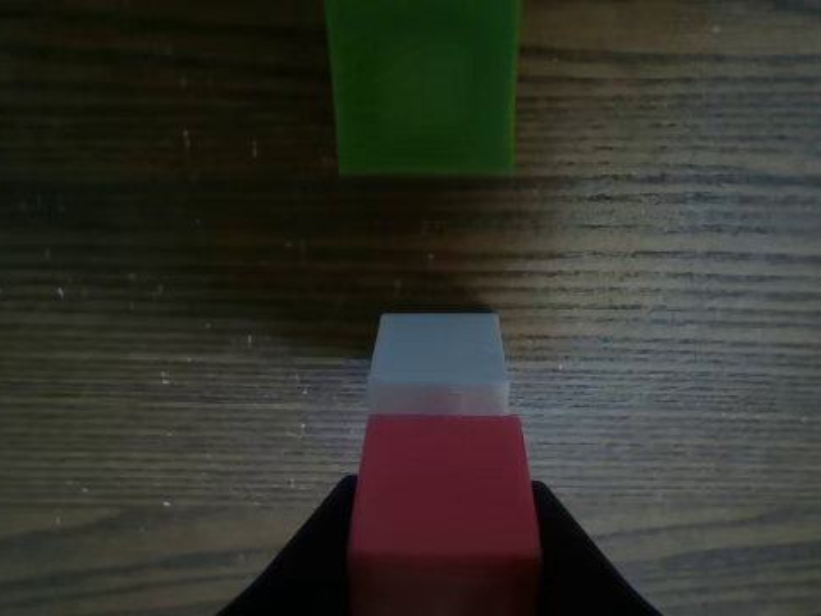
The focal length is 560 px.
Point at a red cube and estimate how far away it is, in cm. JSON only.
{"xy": [443, 497], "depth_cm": 7.8}
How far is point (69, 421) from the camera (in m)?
0.138
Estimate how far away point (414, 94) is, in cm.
7.6
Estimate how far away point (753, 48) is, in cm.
9.8
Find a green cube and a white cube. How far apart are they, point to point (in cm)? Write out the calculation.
Green cube: pixel (421, 77), depth ≈ 7.5 cm
White cube: pixel (438, 363), depth ≈ 10.1 cm
Gap in the image plane ≈ 4.1 cm
Depth gap = 10.1 - 7.5 = 2.6 cm
Distance = sqrt(gap in the image plane^2 + depth gap^2) = sqrt(4.1^2 + 2.6^2) = 4.9 cm
